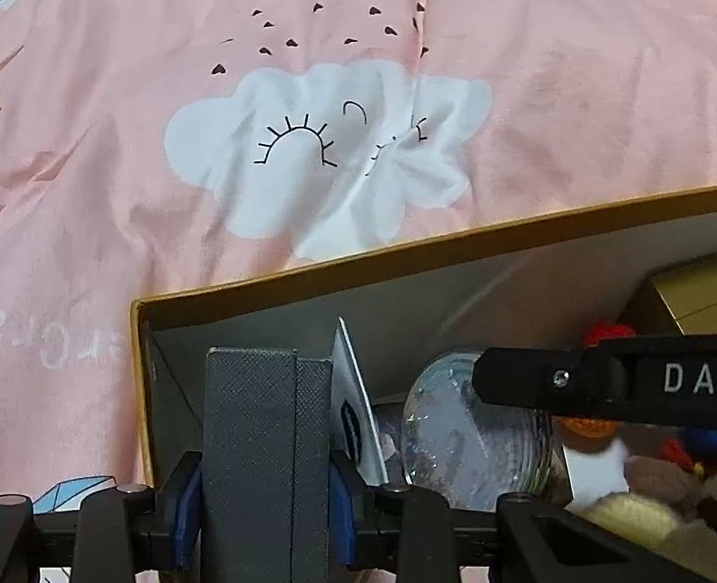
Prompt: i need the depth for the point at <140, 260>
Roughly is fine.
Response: 31cm

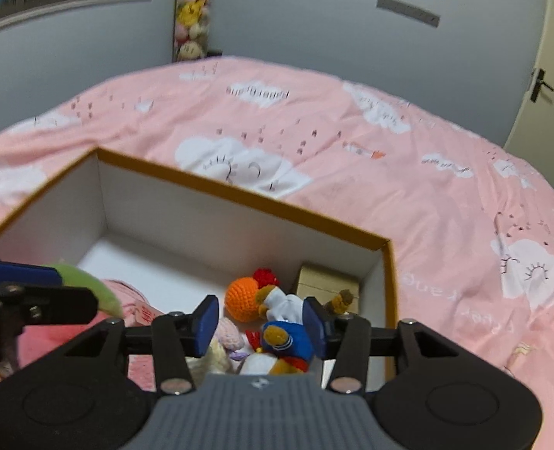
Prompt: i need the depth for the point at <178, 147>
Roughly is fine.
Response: 44cm

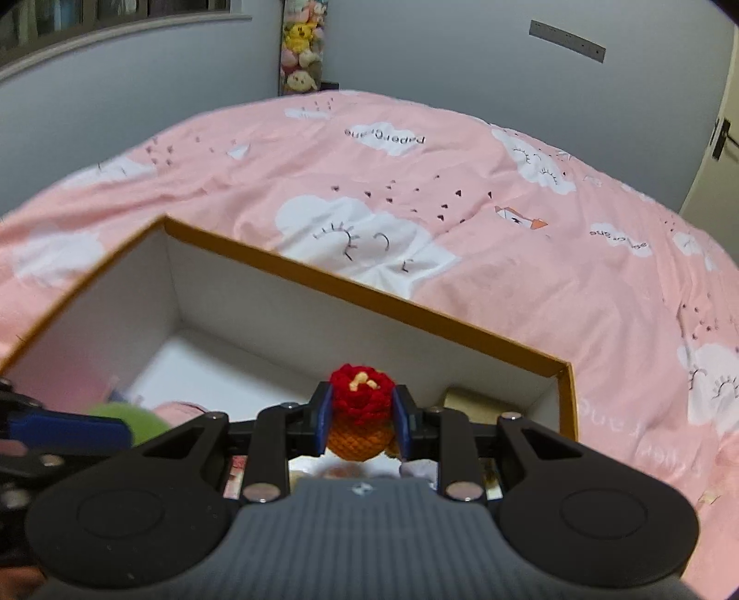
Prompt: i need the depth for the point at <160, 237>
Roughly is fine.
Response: 22cm

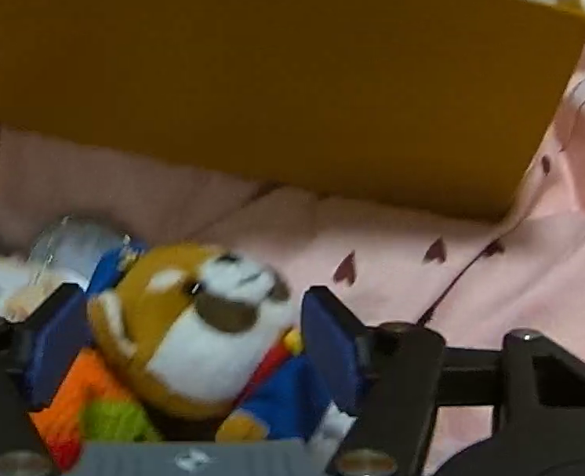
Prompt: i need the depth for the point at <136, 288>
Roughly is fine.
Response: 20cm

